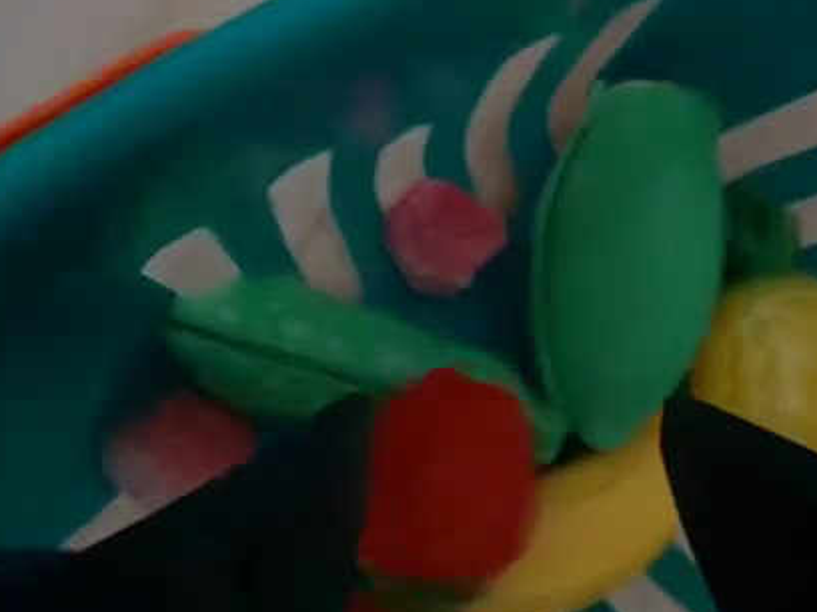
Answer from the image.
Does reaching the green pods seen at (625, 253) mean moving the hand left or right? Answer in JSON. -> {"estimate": "right"}
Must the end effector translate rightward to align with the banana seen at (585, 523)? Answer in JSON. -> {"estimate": true}
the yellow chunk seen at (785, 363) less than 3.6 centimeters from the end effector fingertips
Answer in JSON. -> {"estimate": false}
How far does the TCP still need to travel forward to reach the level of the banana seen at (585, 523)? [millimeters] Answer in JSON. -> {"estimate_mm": 33}
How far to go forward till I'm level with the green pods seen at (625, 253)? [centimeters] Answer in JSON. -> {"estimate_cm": 5.2}
